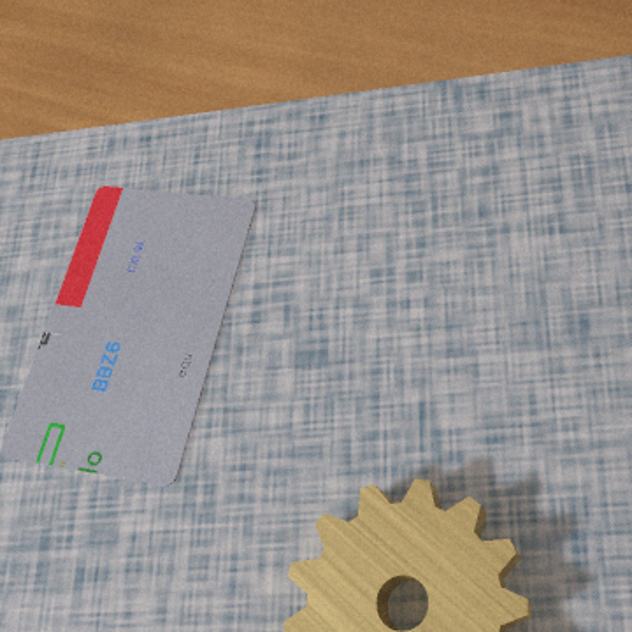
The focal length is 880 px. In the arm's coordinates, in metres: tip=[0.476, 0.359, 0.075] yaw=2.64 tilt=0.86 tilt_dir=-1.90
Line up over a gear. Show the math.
Gear: at (402, 555)
Spot straight below the gripper: (447, 615)
Gap right in the image: about -0.010 m
Gap up in the image: about 0.013 m
Image right, in the arm's axes = (cos(yaw), sin(yaw)) = (cos(2.64), sin(2.64)) = (-0.877, 0.481)
Image up, in the arm's axes = (-sin(yaw), cos(yaw)) = (-0.481, -0.877)
Move = gap right * image right + gap up * image up = -0.010 * (-0.877, 0.481) + 0.013 * (-0.481, -0.877) = (0.003, -0.016) m
New position = tip + move = (0.476, 0.359) + (0.003, -0.016) = (0.479, 0.343) m
Distance to move = sqrt(0.003^2 + (-0.016)^2) = 0.016 m
Lined up before moving (within 0.02 m)? 0.016 < 0.02, so yes
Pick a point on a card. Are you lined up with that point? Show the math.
Card: at (132, 334)
Spot straight below the gripper: (447, 615)
Gap right in the image: about -0.092 m
Gap up in the image: about 0.076 m
Image right, in the arm's axes = (cos(yaw), sin(yaw)) = (cos(2.64), sin(2.64)) = (-0.877, 0.481)
Image up, in the arm's axes = (-sin(yaw), cos(yaw)) = (-0.481, -0.877)
Move = gap right * image right + gap up * image up = -0.092 * (-0.877, 0.481) + 0.076 * (-0.481, -0.877) = (0.044, -0.111) m
New position = tip + move = (0.476, 0.359) + (0.044, -0.111) = (0.520, 0.248) m
Distance to move = sqrt(0.044^2 + (-0.111)^2) = 0.119 m
Lined up (within 0.02 m)? 0.119 >= 0.02, so no
